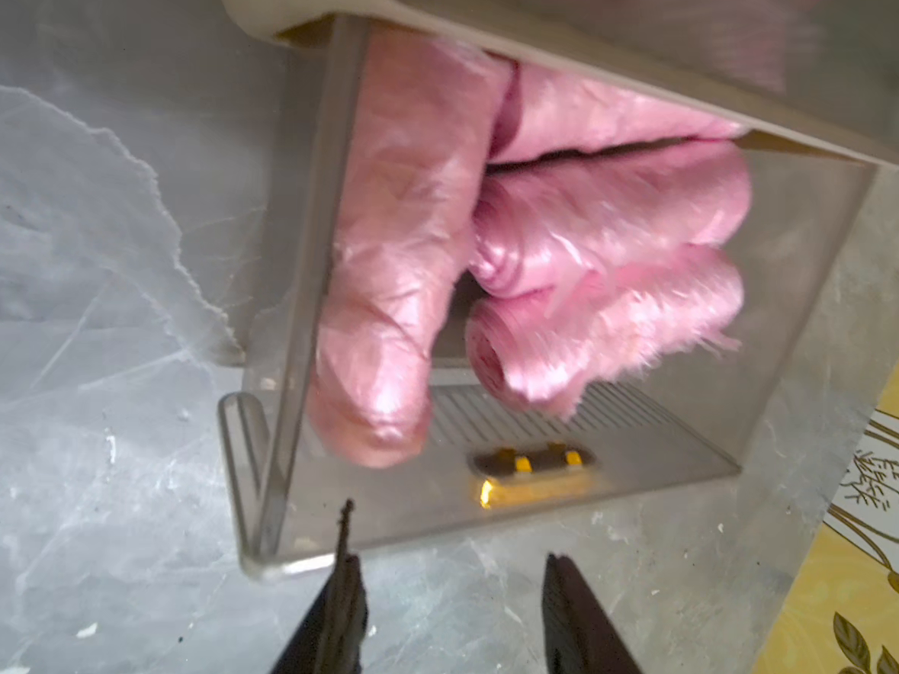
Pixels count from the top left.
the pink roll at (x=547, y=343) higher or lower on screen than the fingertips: higher
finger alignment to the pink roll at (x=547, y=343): 30 mm right / 7 mm up
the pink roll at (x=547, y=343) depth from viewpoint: 153 mm
